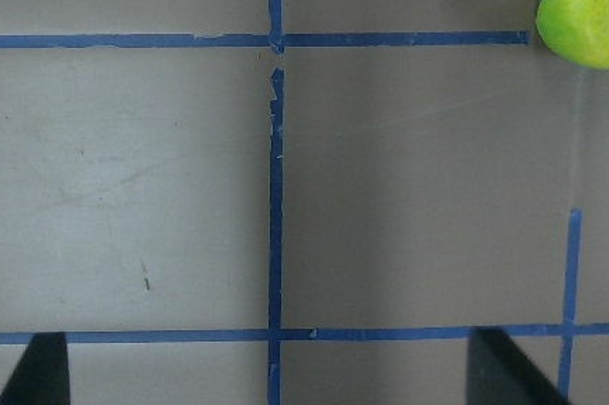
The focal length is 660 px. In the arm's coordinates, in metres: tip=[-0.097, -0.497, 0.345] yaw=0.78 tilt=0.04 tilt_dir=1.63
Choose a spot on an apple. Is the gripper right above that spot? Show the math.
Apple: pixel (599, 7)
Spot straight below the gripper: (222, 144)
Gap right in the image ≈ 0.251 m
Gap up in the image ≈ 0.096 m
Image right, in the arm's axes = (cos(yaw), sin(yaw)) = (cos(0.78), sin(0.78)) = (0.711, 0.703)
Image up, in the arm's axes = (-sin(yaw), cos(yaw)) = (-0.703, 0.711)
Move = gap right × image right + gap up × image up = 0.251 × (0.711, 0.703) + 0.096 × (-0.703, 0.711) = (0.111, 0.245) m
Goal = tip + move = (-0.097, -0.497) + (0.111, 0.245) = (0.014, -0.252) m
Length of the move = √(0.111² + 0.245²) = 0.269 m
Lined up (within 0.02 m)? 0.269 ≥ 0.02, so no
